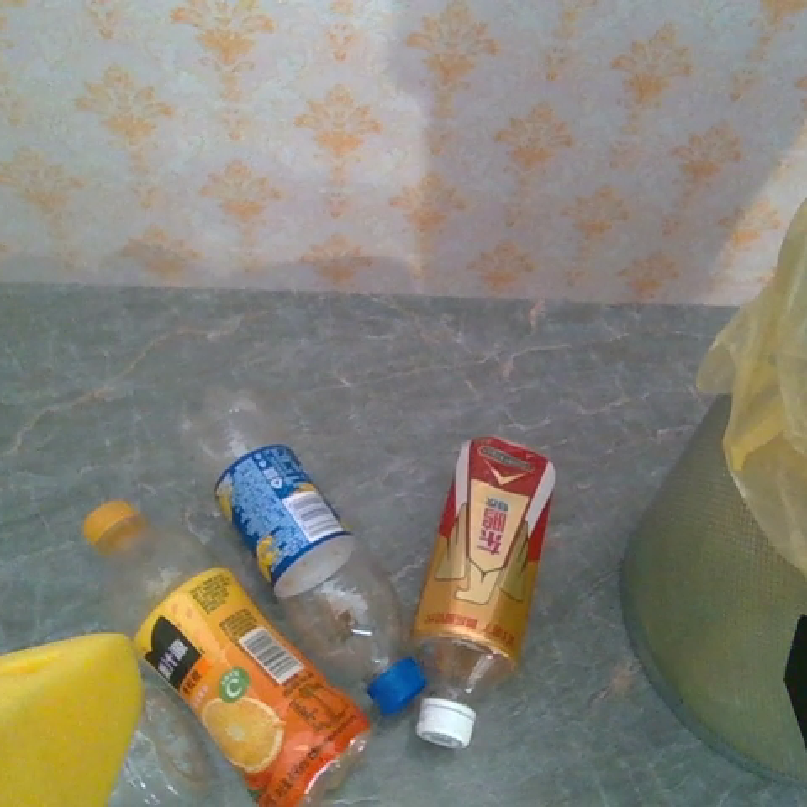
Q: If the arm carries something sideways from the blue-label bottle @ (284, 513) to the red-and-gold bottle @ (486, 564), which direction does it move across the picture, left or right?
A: right
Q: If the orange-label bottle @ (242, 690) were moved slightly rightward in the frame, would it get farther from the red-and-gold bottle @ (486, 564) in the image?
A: no
